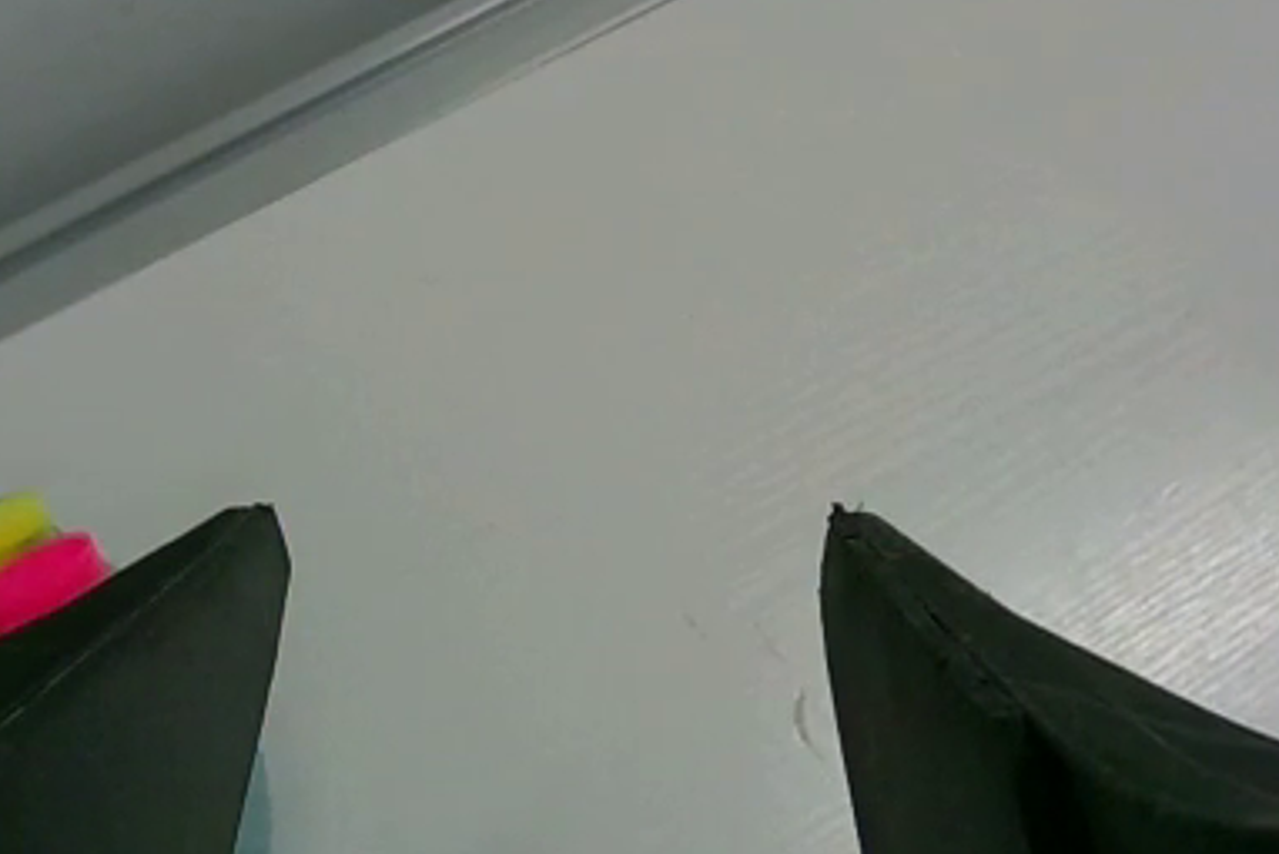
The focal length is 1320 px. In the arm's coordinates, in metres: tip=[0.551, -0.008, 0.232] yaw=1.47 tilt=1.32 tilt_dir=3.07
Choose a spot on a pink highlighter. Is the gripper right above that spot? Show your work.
Pink highlighter: at (68, 564)
Going straight down, the gripper lands at: (642, 804)
Error right in the picture ≈ -0.105 m
Error up in the picture ≈ 0.031 m
Picture right, in the arm's axes = (cos(yaw), sin(yaw)) = (cos(1.47), sin(1.47)) = (0.101, 0.995)
Picture up, in the arm's axes = (-sin(yaw), cos(yaw)) = (-0.995, 0.101)
Move = error right * picture right + error up * picture up = -0.105 * (0.101, 0.995) + 0.031 * (-0.995, 0.101) = (-0.041, -0.101) m
New position = tip + move = (0.551, -0.008) + (-0.041, -0.101) = (0.510, -0.109) m
Length of the move = sqrt((-0.041)^2 + (-0.101)^2) = 0.109 m
Lined up (within 0.02 m)? 0.109 >= 0.02, so no
